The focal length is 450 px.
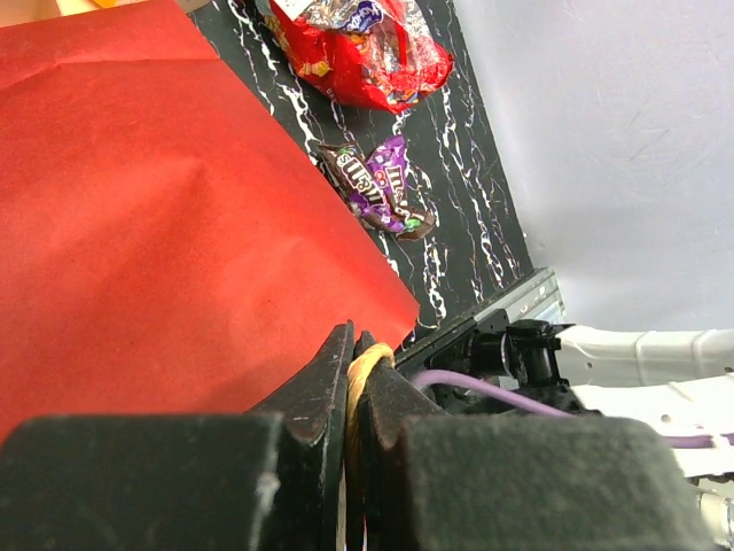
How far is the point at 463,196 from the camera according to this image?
2.214 ft

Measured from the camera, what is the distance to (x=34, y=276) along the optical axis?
170mm

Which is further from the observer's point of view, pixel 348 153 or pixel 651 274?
pixel 651 274

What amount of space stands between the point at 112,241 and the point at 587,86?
72.5 cm

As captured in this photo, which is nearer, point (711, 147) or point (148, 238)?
point (148, 238)

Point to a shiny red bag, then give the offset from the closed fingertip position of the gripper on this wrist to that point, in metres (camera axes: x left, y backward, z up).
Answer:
(367, 52), offset (-0.011, -0.332, 0.263)

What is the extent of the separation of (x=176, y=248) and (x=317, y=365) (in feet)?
0.354

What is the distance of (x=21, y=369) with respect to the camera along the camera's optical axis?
158 millimetres

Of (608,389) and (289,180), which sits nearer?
(289,180)

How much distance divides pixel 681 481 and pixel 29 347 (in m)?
0.193

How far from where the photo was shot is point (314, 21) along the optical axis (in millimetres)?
446

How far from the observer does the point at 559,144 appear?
0.732m

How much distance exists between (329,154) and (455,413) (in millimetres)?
353

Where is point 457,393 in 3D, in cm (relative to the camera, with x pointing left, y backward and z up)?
(-12.7, -57.9, -14.7)

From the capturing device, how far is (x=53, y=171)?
188 millimetres

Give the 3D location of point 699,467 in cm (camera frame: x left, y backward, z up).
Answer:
(-21.3, -27.7, -11.8)

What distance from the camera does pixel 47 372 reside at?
0.522 ft

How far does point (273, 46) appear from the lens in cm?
47.9
